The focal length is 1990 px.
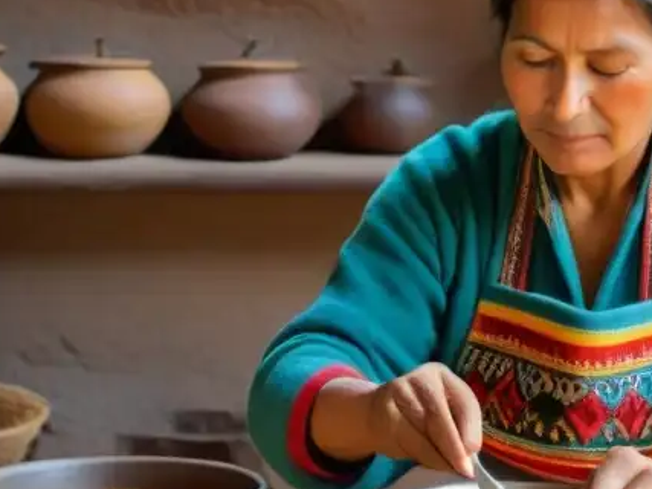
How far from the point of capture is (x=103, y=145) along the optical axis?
13.3 feet

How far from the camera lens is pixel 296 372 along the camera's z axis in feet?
6.79

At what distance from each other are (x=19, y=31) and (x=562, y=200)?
2.35m

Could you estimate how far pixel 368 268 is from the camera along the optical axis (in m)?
2.20

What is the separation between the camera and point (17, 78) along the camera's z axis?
432 centimetres

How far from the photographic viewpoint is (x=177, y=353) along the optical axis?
4.35 metres

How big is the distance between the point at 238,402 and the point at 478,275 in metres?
2.18

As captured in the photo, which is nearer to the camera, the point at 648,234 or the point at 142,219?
the point at 648,234

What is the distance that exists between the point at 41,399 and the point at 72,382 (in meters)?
0.50

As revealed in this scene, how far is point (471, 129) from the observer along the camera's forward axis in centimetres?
230

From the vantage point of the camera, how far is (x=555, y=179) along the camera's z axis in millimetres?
2192

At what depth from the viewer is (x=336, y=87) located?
4.31 m

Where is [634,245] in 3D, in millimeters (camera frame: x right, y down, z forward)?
(334, 1, 2139)

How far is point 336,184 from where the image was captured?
4025 millimetres

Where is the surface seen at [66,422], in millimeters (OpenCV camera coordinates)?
(-563, 387, 4367)

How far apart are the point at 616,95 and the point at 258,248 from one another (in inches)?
93.4

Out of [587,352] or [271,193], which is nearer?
[587,352]

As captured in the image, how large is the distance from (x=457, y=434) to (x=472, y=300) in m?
0.44

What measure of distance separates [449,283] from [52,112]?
195 cm

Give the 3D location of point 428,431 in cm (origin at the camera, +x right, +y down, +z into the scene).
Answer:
(9, 17, 183)

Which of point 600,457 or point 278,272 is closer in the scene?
point 600,457
